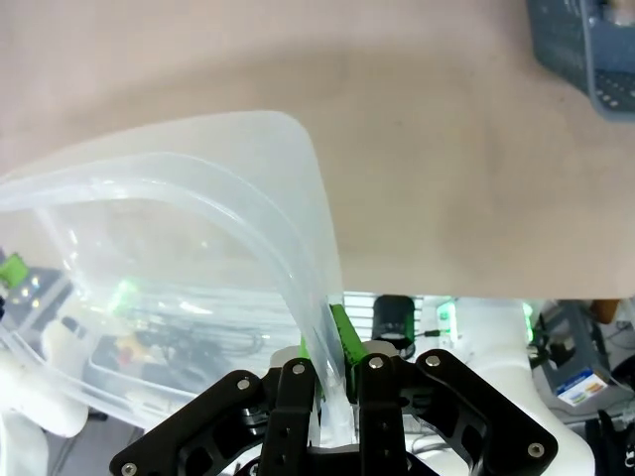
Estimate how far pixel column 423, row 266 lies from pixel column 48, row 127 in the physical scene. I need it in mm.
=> 532 millimetres
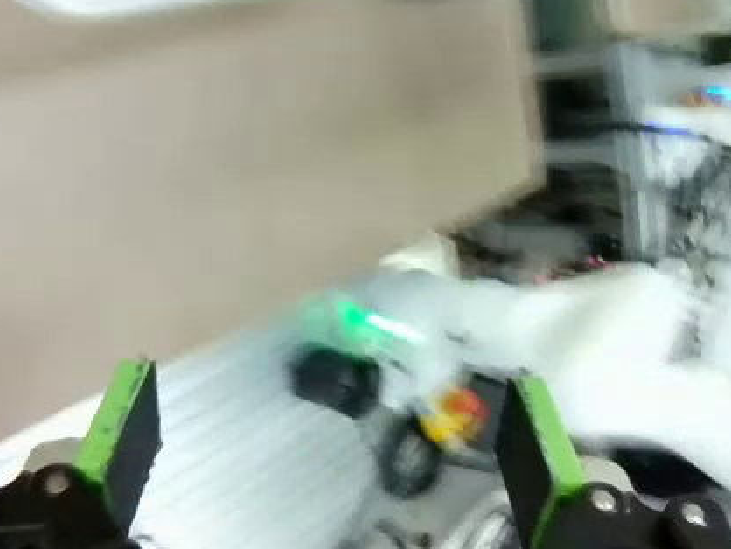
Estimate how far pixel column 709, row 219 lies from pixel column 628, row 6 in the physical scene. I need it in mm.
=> 1022 millimetres
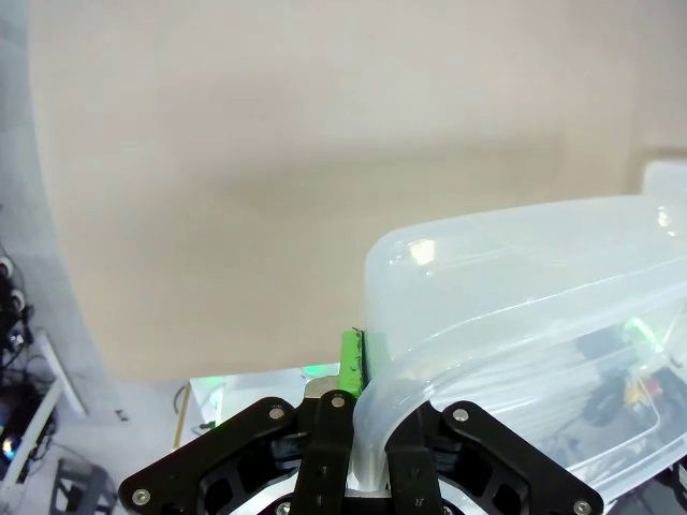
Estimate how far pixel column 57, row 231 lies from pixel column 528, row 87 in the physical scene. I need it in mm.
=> 497 millimetres
